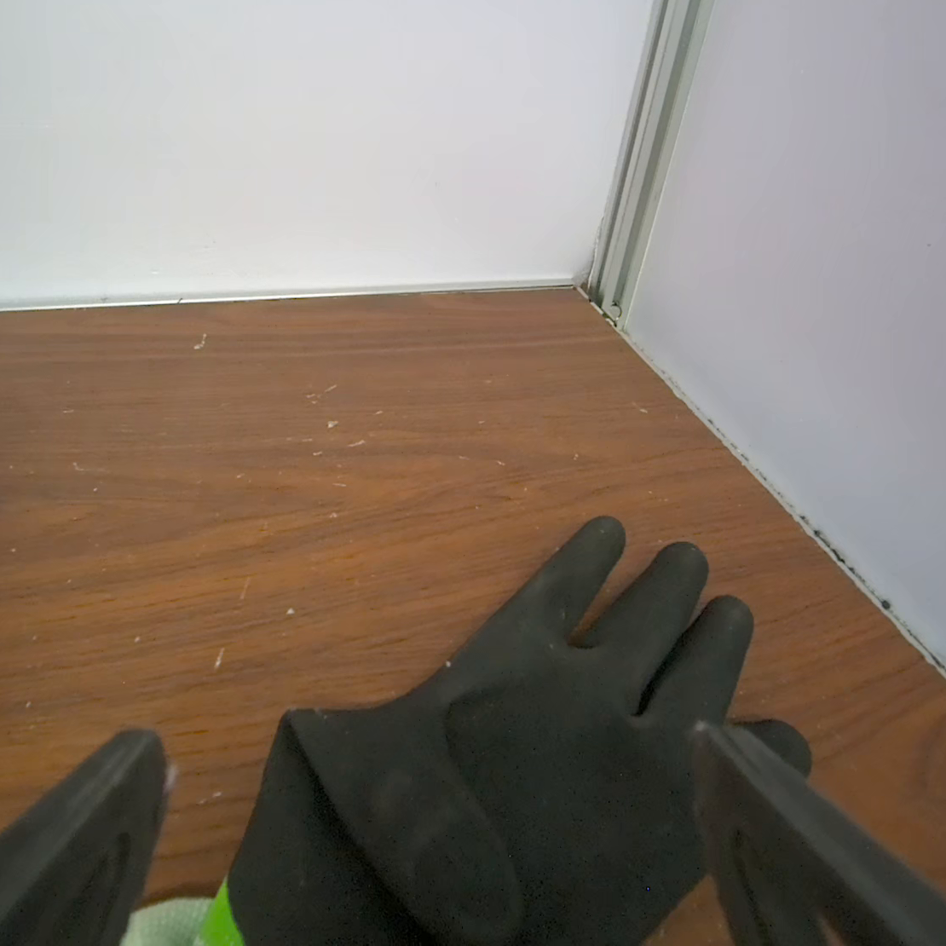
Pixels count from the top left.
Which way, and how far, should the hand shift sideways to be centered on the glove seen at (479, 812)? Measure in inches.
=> That's 0.5 in to the right.
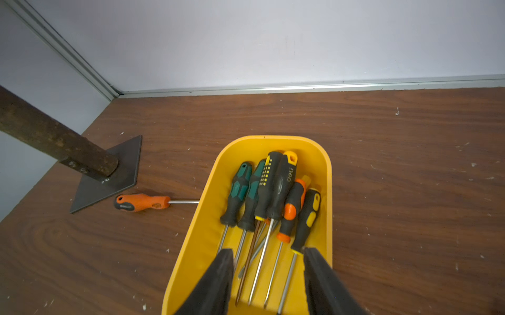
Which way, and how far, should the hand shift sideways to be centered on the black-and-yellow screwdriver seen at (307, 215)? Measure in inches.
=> That's 2.2 in to the right.
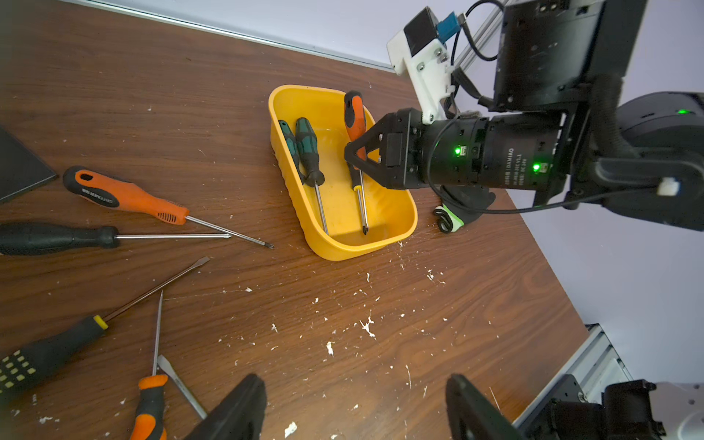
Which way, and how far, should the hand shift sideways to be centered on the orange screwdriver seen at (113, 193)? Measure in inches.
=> That's 9.2 in to the left.
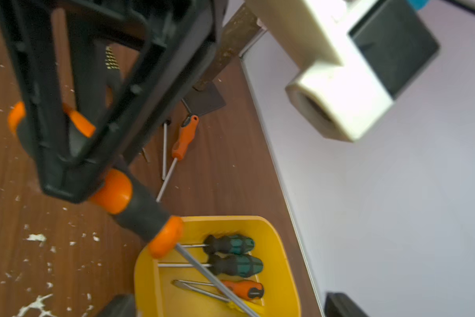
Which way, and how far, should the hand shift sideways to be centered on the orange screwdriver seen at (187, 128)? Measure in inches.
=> That's 2.7 in to the left.
